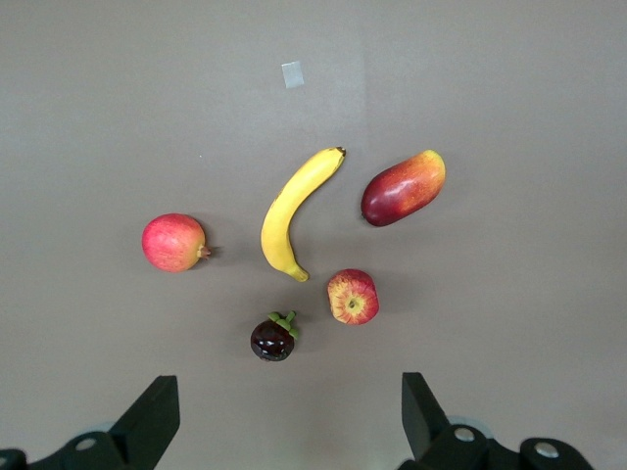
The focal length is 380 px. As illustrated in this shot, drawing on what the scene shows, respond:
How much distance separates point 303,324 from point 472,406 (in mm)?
297

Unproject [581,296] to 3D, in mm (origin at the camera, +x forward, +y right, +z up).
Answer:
(545, 383, -82)

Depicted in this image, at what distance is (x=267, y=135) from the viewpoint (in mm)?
505

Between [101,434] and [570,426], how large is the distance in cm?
71.1

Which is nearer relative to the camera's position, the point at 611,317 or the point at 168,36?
the point at 168,36

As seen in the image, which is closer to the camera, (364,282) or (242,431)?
(364,282)

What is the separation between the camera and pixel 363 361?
57.5 centimetres

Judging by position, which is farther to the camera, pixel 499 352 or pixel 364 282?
pixel 499 352

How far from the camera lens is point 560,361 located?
56.8 centimetres

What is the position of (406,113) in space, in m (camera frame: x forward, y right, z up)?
(0.495, 0.117, 0.165)

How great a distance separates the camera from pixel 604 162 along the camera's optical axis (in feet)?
1.653

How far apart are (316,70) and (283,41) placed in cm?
5.4

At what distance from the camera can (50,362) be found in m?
0.584

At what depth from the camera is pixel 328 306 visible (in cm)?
55.7

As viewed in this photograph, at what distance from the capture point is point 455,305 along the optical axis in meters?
0.551

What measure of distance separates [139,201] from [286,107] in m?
0.241

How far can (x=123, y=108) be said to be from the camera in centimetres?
49.9

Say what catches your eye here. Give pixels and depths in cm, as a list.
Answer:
- apple [353, 297]: 48.8 cm
- fruits [272, 341]: 51.7 cm
- banana [293, 207]: 49.1 cm
